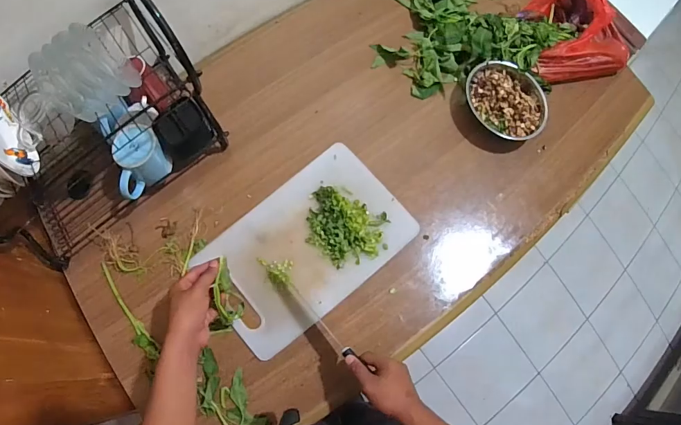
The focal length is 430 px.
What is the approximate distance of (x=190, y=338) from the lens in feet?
1.760

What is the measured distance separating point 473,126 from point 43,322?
0.868 m

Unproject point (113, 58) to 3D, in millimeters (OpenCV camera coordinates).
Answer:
(-365, -256, 592)

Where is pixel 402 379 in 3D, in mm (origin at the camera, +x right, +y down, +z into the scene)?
(95, 242, 585)

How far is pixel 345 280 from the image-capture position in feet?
2.423

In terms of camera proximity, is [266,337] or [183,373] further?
[266,337]

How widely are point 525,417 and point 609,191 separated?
38.50 inches

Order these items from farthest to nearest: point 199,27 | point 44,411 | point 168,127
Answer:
point 199,27 > point 168,127 > point 44,411

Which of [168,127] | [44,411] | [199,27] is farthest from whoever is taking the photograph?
[199,27]

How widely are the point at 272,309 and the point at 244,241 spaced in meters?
0.133

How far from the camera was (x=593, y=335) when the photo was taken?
1.413 m

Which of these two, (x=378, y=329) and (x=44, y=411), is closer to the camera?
(x=44, y=411)

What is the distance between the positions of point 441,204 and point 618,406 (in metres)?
1.343

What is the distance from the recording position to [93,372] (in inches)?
23.37

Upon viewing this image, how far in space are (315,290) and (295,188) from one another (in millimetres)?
192

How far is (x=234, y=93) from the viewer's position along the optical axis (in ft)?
2.751

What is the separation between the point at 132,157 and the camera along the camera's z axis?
64.7cm

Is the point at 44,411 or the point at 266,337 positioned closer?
the point at 44,411

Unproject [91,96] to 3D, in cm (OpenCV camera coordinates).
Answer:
(-38.0, -18.2, 55.8)

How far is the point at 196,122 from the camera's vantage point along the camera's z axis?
2.268 feet

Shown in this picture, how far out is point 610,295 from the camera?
144.2cm

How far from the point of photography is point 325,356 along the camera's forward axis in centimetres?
69.7

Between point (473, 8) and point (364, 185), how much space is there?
1.757 ft
